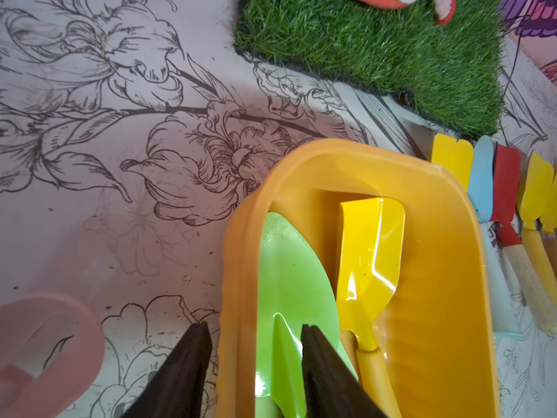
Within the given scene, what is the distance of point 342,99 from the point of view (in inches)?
7.91

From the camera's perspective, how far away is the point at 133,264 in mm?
115

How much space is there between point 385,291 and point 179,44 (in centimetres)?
19.9

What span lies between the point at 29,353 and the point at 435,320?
0.22 metres

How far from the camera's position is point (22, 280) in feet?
0.30

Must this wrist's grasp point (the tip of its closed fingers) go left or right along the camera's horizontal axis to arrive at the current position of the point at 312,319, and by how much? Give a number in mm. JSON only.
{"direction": "right", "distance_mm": 26}

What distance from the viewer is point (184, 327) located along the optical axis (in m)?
0.12

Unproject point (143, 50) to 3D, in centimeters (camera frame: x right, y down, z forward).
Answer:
(-7.7, -8.4, 12.5)

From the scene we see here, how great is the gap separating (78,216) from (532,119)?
0.61 m

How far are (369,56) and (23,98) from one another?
21.9cm

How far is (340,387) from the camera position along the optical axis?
0.218 feet

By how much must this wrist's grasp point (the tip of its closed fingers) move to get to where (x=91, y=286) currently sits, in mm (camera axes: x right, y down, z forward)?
(-81, -14, 10)

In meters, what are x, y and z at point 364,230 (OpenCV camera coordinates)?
(0.053, 0.012, 0.155)

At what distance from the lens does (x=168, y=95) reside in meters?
0.13

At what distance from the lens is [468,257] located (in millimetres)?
148

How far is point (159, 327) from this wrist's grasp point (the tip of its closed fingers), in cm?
5.9

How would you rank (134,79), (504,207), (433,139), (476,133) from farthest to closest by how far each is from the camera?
(504,207), (476,133), (433,139), (134,79)

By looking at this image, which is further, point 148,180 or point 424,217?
point 424,217

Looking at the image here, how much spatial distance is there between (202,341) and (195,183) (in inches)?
3.13

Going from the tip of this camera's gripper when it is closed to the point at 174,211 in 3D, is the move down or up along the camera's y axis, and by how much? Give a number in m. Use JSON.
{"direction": "up", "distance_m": 0.048}

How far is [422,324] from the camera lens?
169mm

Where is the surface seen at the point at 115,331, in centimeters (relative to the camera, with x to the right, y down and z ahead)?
(-8.0, 5.6, 10.9)

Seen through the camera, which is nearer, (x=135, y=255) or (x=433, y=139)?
(x=135, y=255)

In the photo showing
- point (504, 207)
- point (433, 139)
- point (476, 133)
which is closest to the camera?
point (433, 139)

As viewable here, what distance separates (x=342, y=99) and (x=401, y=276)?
138 millimetres

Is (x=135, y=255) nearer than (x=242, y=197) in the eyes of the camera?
Yes

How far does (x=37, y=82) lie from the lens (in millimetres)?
101
